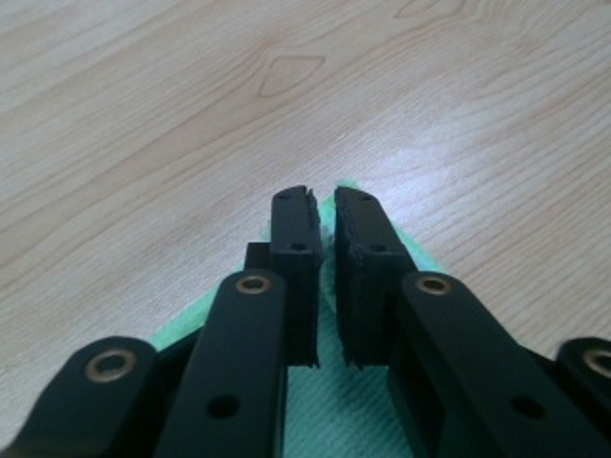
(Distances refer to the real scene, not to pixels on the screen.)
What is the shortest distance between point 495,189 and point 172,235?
0.109 metres

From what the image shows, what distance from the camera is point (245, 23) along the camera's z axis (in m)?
0.166

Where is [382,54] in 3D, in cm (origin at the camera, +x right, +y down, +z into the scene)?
(3.0, -6.9, 16.3)

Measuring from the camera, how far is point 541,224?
139 mm

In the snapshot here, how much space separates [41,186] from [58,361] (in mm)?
59

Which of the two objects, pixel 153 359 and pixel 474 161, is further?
pixel 474 161

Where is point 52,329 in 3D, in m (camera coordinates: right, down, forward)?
(-0.075, 0.030, 0.120)

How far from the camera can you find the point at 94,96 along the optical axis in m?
0.150

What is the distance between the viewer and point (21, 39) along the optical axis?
159 millimetres

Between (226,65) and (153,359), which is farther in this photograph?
(226,65)

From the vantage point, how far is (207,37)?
6.40 inches

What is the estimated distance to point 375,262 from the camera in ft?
0.272

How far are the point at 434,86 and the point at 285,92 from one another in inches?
2.23

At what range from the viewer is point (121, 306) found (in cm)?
12.3

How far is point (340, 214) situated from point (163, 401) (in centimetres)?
5.8

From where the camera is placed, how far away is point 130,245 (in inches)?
5.13

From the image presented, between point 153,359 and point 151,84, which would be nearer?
point 153,359

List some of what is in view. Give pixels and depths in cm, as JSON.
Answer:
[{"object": "towel", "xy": [338, 401], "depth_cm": 10.3}]
